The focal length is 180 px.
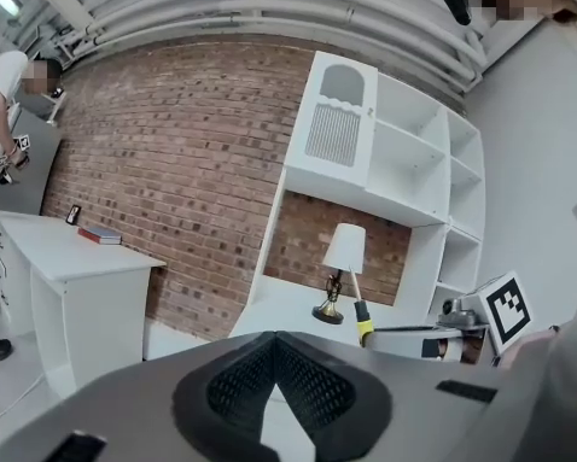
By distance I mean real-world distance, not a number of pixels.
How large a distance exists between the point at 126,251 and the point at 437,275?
59.56 inches

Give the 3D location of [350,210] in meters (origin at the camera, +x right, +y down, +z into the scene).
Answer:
(0.328, -0.110, 0.947)

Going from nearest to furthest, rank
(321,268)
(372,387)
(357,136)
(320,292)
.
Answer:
(372,387) → (357,136) → (320,292) → (321,268)

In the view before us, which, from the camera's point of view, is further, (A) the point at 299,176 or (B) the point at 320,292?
(B) the point at 320,292

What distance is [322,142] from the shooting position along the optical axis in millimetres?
636

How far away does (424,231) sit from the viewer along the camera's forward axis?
780mm

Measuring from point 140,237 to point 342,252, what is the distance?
1088 millimetres

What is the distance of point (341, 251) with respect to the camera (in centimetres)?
66.2

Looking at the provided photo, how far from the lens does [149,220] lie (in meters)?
0.891

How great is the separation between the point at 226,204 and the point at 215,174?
185mm

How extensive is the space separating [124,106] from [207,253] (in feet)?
4.452

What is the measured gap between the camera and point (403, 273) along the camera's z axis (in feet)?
2.789

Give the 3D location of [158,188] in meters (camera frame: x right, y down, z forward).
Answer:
(-0.749, -0.259, 0.908)

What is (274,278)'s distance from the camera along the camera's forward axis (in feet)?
2.963

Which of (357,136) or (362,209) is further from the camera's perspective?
(362,209)

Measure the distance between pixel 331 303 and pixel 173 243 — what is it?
861 mm

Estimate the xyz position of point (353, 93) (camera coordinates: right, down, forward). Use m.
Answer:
(0.277, -0.579, 0.660)

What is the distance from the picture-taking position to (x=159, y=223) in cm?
89.3

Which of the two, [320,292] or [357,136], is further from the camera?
[320,292]

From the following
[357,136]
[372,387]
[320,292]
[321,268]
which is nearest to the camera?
[372,387]

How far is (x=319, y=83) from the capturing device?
65.4 cm

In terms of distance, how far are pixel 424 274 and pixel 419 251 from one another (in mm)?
123

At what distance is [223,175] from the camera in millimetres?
931
